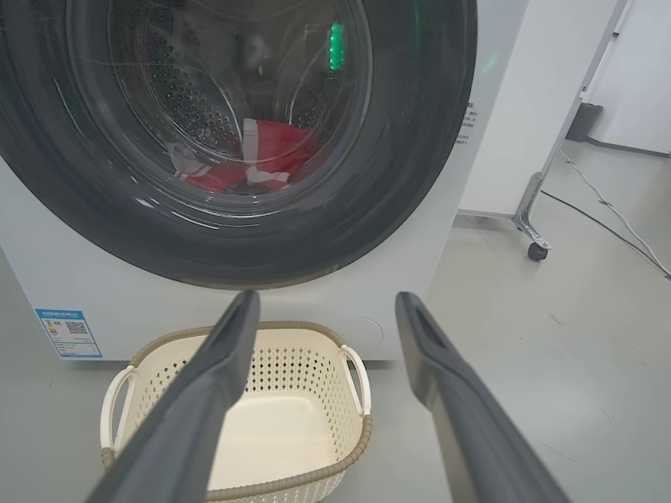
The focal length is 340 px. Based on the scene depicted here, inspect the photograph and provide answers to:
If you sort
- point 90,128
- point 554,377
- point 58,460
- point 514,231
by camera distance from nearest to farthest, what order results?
point 90,128
point 58,460
point 554,377
point 514,231

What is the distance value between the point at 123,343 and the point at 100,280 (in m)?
0.125

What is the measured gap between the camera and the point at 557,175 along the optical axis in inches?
75.35

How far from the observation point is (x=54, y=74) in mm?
324

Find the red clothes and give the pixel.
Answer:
(263, 164)

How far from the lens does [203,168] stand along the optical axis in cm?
45.4

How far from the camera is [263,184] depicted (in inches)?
17.65

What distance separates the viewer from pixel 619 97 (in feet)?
8.432

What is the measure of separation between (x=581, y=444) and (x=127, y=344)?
2.493 ft

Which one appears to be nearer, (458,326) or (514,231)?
(458,326)

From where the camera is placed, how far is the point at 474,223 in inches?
48.54

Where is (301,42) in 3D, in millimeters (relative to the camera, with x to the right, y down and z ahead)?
(-35, -220, 364)

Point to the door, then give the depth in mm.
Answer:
(26, 140), 322 mm

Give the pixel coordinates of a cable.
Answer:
[655, 260]

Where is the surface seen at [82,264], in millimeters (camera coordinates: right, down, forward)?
(-327, 17, 431)

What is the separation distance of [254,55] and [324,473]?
0.456 meters

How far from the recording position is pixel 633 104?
2.590 meters

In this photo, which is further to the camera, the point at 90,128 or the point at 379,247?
the point at 379,247

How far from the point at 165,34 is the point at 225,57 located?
0.064 meters

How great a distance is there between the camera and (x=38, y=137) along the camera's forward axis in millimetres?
327
